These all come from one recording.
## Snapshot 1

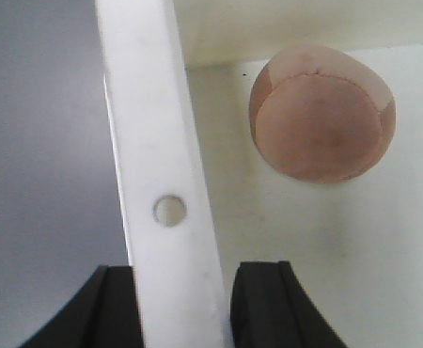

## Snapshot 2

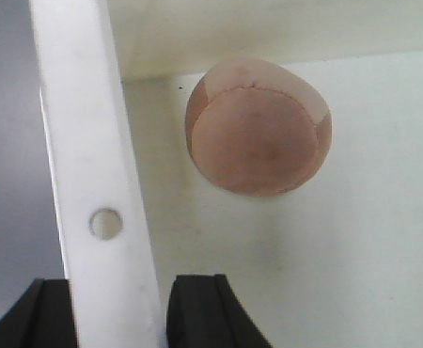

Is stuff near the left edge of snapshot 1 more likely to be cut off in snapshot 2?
yes
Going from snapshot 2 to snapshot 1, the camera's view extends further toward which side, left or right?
left
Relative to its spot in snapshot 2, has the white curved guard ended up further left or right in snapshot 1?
right
